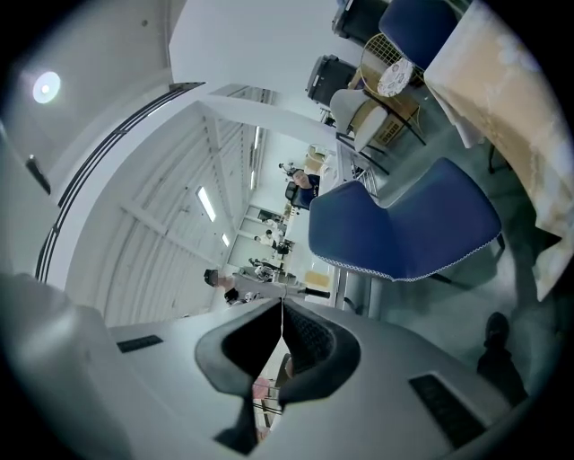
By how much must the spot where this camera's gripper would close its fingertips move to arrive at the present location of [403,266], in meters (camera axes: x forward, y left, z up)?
(0.292, -0.449, -0.073)

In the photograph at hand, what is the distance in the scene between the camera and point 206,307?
4.372m

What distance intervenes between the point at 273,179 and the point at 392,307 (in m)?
4.990

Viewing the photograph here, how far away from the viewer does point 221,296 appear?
4.420 meters

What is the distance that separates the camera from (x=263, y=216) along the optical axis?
5018mm

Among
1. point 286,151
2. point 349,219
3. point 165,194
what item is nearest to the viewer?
point 349,219

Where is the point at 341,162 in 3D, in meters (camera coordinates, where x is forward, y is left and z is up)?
(1.224, -0.581, 0.711)

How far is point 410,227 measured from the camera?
43.2 cm

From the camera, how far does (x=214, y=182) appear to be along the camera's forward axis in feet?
10.144

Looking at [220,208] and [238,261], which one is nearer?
[220,208]

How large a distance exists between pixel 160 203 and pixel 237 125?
2.776 m

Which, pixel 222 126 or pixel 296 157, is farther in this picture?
pixel 296 157

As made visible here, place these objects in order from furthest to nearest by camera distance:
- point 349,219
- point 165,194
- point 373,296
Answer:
point 165,194
point 373,296
point 349,219

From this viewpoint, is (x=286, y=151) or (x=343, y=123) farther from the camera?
(x=286, y=151)

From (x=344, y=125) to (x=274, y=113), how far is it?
827 millimetres

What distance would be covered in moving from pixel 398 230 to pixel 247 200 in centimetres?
515.5

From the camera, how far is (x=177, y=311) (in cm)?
256.2

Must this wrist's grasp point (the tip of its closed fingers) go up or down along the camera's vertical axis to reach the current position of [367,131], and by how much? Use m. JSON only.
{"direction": "up", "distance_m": 0.887}

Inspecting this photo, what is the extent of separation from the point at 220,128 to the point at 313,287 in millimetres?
3328

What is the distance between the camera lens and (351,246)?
39.6cm

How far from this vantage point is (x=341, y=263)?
36.0 centimetres

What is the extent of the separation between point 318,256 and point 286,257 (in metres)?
4.847

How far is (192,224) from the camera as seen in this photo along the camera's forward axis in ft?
8.633

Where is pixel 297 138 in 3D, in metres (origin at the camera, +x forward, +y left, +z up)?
(1.482, -0.166, 1.159)

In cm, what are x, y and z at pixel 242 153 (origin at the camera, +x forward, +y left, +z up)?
(408.2, 138.8, 266.3)

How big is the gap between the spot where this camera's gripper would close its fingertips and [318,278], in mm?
746

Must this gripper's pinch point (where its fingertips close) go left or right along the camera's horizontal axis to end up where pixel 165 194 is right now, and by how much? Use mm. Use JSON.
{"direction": "left", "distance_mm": 1753}
